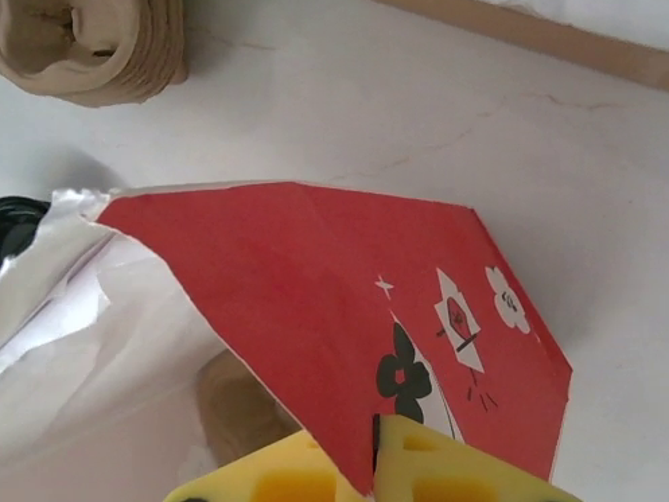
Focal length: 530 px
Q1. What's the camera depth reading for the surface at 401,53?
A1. The distance from the camera to the surface at 401,53 comes out to 34.0 cm.

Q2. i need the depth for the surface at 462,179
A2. The distance from the camera to the surface at 462,179 comes out to 32.9 cm.

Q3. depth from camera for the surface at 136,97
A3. The photo places the surface at 136,97 at a depth of 34.5 cm.

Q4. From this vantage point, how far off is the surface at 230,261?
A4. Along the camera's viewing axis, the surface at 230,261 is 8.4 cm out.

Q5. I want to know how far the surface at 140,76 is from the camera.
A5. The z-distance from the camera to the surface at 140,76 is 32.5 cm.

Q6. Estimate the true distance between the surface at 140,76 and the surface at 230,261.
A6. The distance separating the surface at 140,76 and the surface at 230,261 is roughly 28.1 cm.

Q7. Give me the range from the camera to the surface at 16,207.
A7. Along the camera's viewing axis, the surface at 16,207 is 37.5 cm out.

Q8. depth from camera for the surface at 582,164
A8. From where the picture was taken, the surface at 582,164 is about 30.5 cm away.

